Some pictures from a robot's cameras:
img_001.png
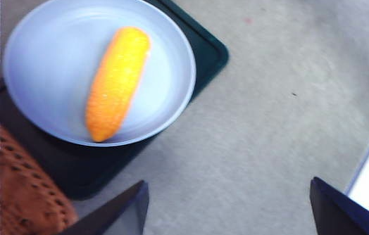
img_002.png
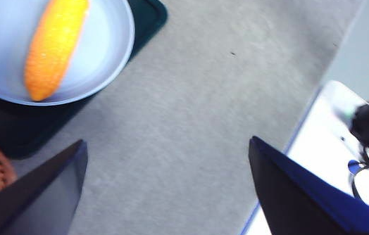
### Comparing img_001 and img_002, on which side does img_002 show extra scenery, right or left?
Right.

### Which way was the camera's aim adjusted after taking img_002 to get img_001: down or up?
Up.

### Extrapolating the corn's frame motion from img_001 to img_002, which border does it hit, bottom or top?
Top.

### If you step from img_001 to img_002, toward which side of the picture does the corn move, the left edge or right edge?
Left edge.

